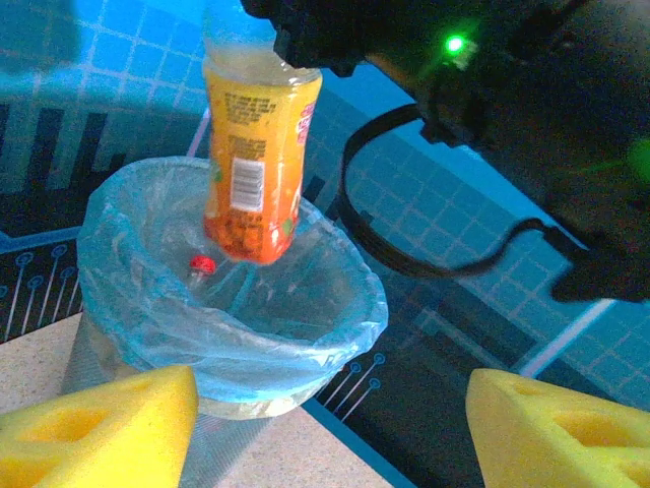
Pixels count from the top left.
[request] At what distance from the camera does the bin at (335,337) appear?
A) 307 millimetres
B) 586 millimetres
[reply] A
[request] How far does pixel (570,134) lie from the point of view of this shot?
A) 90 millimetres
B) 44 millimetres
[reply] A
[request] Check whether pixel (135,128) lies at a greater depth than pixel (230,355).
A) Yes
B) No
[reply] A
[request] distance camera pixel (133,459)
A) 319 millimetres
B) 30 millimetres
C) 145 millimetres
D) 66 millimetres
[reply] D
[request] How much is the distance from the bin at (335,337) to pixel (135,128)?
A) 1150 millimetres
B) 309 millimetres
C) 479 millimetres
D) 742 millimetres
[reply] B
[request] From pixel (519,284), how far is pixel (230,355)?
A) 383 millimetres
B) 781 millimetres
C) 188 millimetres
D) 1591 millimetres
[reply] A
